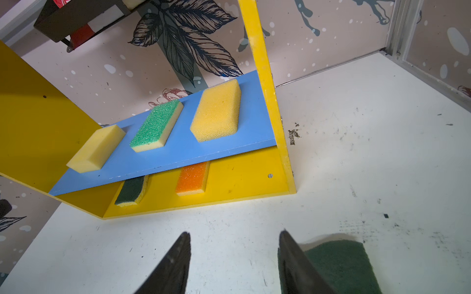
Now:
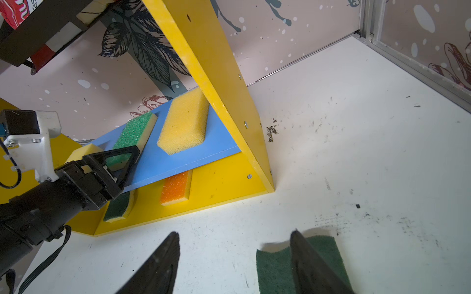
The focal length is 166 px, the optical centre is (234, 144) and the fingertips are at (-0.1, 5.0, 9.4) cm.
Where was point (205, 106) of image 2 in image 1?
[239, 99]
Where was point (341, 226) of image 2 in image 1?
[368, 234]
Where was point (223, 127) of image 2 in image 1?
[264, 117]
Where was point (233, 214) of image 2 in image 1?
[251, 212]
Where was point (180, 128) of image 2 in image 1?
[215, 116]
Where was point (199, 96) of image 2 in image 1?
[234, 88]
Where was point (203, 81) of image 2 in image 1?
[263, 65]
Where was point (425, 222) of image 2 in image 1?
[460, 239]
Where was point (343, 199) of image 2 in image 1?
[370, 207]
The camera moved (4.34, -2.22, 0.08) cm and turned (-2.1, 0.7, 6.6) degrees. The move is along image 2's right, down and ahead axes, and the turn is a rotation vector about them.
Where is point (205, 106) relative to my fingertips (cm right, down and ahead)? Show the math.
Same point in image 1: (239, 99)
Lens distortion: small
Corrected for the turn = (239, 99) rotated by (2.1, -0.7, -6.6) degrees = (231, 92)
Disparity in x = 231 - 205 = 26 px
Pixels from centre = 231 - 234 = -3 px
Depth = (focal length × move right - pixels from centre × move ahead) / disparity = (166 × 4.34 - (-3) × 0.08) / 26 = (720.44 - (-0.24)) / 26 = 720.68 / 26 = 27.7 cm
Right of the camera ≈ -4.8 cm
Down from the camera ≈ -5.8 cm
From the fingertips = (right, down, depth) - fingertips = (-4.8, -5.8, 27.7) - (-0.1, 5.0, 9.4) = (-4.7, -10.8, 18.3) cm
Between the fingers? no
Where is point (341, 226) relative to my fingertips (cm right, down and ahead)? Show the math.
Same point in image 1: (368, 234)
Lens distortion: small
Corrected for the turn = (368, 234) rotated by (2.1, -0.7, -6.6) degrees = (371, 210)
Disparity in x = 371 - 341 = 30 px
Pixels from centre = 371 - 234 = 137 px
Depth = (focal length × move right - pixels from centre × move ahead) / disparity = (166 × 4.34 - 137 × 0.08) / 30 = (720.44 - 10.96) / 30 = 709.48 / 30 = 23.6 cm
Right of the camera ≈ 15.2 cm
Down from the camera ≈ 10.9 cm
From the fingertips = (right, down, depth) - fingertips = (15.2, 10.9, 23.6) - (-0.1, 5.0, 9.4) = (15.3, 5.9, 14.2) cm
Between the fingers? no
